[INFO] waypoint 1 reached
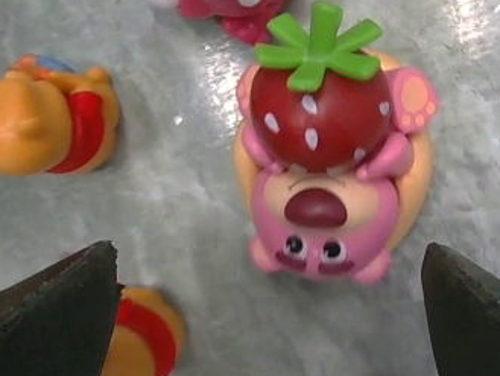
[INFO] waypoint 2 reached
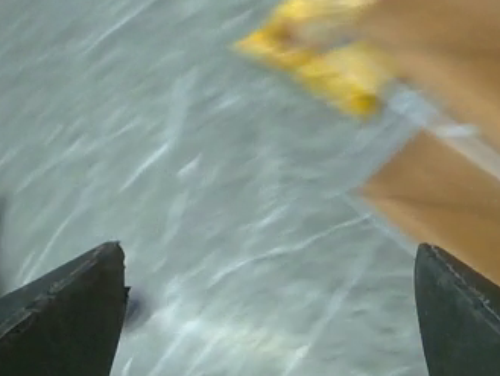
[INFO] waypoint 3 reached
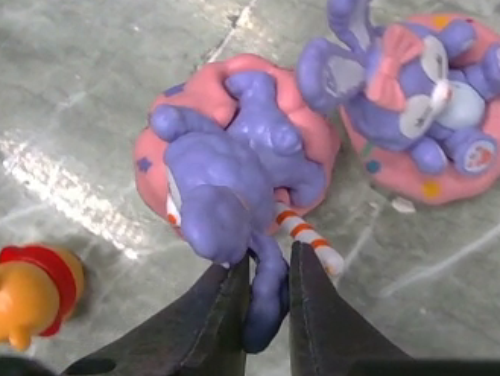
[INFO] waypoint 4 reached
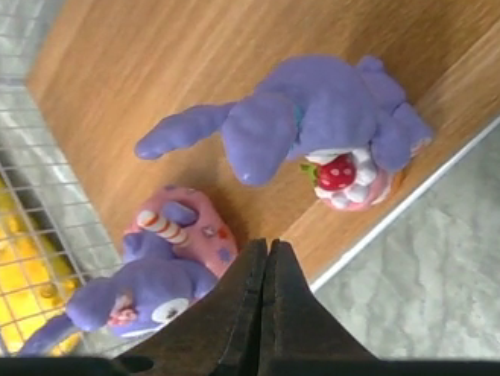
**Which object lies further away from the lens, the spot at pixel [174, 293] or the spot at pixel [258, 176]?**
spot at pixel [174, 293]

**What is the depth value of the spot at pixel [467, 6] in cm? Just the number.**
17.7

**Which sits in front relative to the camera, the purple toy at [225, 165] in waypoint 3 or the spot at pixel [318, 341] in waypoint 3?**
spot at pixel [318, 341] in waypoint 3

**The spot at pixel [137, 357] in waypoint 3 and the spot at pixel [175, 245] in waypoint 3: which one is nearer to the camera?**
spot at pixel [137, 357] in waypoint 3

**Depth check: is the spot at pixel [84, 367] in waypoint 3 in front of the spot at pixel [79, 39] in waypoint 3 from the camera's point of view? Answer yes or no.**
Yes.

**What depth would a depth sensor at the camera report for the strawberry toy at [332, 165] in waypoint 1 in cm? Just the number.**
12.5

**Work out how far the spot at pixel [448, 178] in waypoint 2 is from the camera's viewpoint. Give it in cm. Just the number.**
55.9

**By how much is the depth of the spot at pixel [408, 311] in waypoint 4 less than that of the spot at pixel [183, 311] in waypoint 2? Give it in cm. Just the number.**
36.8

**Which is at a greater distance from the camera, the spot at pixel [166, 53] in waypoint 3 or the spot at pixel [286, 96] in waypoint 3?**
spot at pixel [166, 53] in waypoint 3

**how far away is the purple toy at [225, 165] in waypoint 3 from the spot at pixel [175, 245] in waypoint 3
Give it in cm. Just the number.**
6.8

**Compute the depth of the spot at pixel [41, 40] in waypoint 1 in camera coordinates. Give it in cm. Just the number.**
18.9

